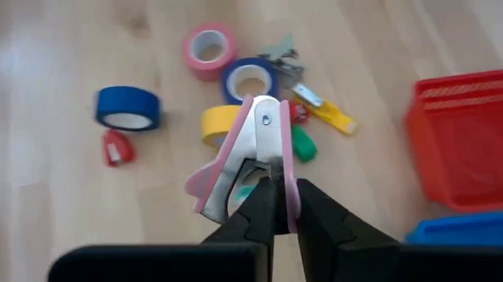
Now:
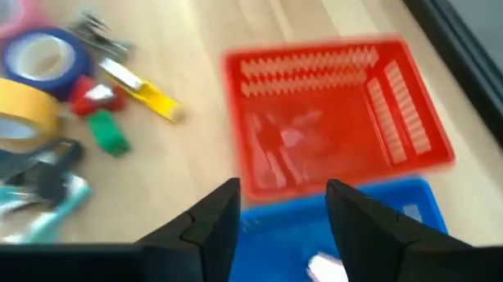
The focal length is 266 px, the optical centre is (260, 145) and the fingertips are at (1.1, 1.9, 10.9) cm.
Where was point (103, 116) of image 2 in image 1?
[299, 130]
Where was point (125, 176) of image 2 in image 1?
[314, 178]
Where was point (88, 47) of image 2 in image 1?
[274, 71]
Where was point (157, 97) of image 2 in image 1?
[335, 113]
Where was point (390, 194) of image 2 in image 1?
out of view
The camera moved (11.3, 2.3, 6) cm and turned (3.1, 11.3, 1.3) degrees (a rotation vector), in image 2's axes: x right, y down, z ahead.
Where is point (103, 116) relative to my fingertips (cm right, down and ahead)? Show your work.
In image 1: (299, 130)
Lens distortion: small
Without the rotation = (299, 130) rotated by (-3.1, -11.3, -1.3) degrees = (246, 144)
Shift in x = 246 - 103 = 143 px
Pixels from centre = 246 - 260 = -14 px
Depth = (focal length × move right - pixels from centre × move ahead) / shift = (266 × 11.3 - (-14) × 6) / 143 = (3005.8 - (-84)) / 143 = 3089.8 / 143 = 21.6 cm
Right of the camera = (x - centre x) × depth / focal length = (103 - 260) × 21.6 / 266 = -12.7 cm
Down from the camera = (y - centre y) × depth / focal length = (116 - 145) × 21.6 / 266 = -2.4 cm
Offset = (right, down, depth) - fingertips = (-12.7, -2.4, 21.6) - (1.1, 1.9, 10.9) = (-13.8, -4.3, 10.7) cm
Between the fingers? no
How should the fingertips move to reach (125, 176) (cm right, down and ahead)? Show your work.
In image 1: (314, 178)
Lens distortion: small
Without the rotation = (314, 178) rotated by (-3.1, -11.3, -1.3) degrees = (262, 191)
Shift in x = 262 - 125 = 137 px
Pixels from centre = 262 - 260 = 2 px
Depth = (focal length × move right - pixels from centre × move ahead) / shift = (266 × 11.3 - 2 × 6) / 137 = (3005.8 - 12) / 137 = 2993.8 / 137 = 21.9 cm
Right of the camera = (x - centre x) × depth / focal length = (125 - 260) × 21.9 / 266 = -11.1 cm
Down from the camera = (y - centre y) × depth / focal length = (176 - 145) × 21.9 / 266 = 2.6 cm
Offset = (right, down, depth) - fingertips = (-11.1, 2.6, 21.9) - (1.1, 1.9, 10.9) = (-12.2, 0.7, 11.0) cm
Between the fingers? no
